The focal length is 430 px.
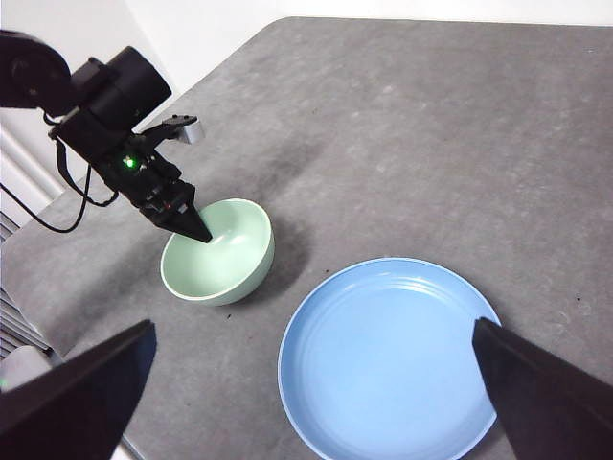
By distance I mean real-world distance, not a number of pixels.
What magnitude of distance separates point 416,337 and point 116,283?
1.306 ft

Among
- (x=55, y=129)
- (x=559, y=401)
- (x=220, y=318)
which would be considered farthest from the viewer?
(x=220, y=318)

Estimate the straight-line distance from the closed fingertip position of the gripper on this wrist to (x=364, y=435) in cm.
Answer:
27.5

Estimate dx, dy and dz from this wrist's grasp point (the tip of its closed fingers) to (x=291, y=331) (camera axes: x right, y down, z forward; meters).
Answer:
(-0.023, 0.069, 0.294)

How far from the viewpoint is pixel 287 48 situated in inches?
34.59

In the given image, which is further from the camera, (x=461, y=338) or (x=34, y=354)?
(x=34, y=354)

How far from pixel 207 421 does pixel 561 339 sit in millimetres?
324

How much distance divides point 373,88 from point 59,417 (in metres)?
0.678

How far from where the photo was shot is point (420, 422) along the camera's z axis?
1.153ft

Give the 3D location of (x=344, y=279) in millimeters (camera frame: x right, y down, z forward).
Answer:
(31, 53, 446)

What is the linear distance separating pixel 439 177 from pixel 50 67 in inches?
16.21

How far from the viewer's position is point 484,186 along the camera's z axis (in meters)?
0.493

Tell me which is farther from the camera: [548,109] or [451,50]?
[451,50]

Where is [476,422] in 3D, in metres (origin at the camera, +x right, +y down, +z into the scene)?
(0.123, 0.147, 0.330)

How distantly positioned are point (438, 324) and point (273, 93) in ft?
1.756

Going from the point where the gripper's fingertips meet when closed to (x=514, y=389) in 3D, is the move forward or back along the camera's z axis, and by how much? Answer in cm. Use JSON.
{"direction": "back", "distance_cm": 2.3}

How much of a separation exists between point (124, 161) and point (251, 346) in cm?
22.6

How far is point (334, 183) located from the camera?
0.574 meters

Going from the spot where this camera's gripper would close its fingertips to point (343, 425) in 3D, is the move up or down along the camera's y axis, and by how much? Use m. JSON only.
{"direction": "down", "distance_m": 0.136}

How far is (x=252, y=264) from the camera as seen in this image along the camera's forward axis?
1.675 ft

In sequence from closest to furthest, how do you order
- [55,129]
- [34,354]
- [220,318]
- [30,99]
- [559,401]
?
[559,401]
[30,99]
[55,129]
[220,318]
[34,354]

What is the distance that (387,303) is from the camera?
1.405 ft

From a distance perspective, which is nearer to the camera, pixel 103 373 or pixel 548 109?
pixel 103 373

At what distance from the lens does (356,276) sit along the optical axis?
44.5 cm

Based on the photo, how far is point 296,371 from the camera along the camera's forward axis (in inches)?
15.88

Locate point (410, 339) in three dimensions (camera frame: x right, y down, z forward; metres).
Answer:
(0.089, 0.103, 0.402)

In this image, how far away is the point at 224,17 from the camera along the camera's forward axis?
108.0cm
